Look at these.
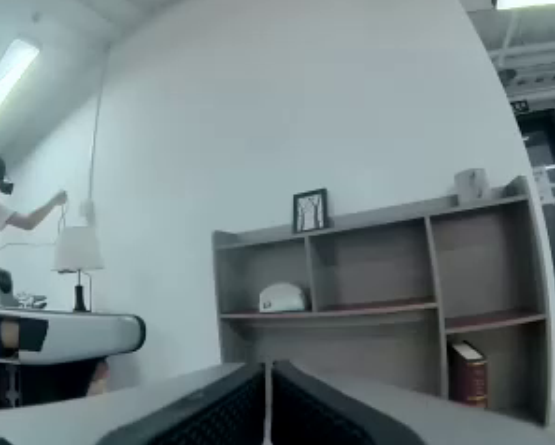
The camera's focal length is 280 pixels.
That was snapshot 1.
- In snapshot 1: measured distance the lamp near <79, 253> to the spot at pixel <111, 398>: 112.3 centimeters
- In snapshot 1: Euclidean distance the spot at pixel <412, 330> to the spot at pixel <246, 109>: 94.9 centimeters
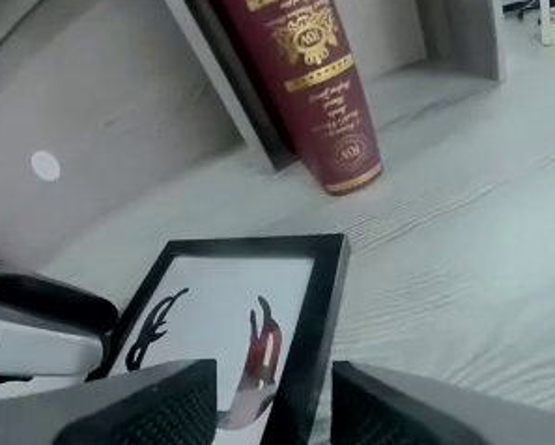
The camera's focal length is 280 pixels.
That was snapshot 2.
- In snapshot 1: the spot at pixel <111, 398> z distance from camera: 6.6 centimeters
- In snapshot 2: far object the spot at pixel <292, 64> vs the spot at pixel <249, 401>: the spot at pixel <292, 64>
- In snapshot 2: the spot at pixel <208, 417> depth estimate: 9.9 centimeters
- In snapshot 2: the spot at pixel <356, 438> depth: 8.4 centimeters
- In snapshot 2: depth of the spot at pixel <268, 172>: 27.1 centimeters
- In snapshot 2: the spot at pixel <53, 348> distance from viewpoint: 11.6 centimeters
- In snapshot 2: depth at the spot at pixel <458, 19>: 23.9 centimeters
